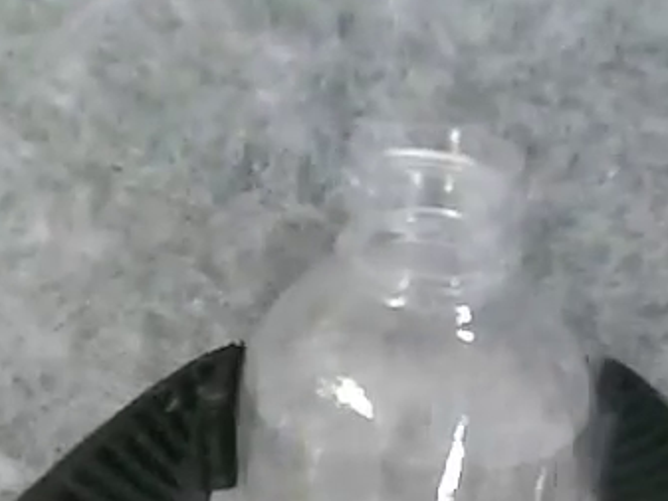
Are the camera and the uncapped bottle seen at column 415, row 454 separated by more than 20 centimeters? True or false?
False
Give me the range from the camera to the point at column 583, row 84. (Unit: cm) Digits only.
11.2
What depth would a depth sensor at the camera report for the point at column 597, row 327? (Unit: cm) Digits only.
12.4
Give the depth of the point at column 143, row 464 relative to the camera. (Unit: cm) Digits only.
10.7
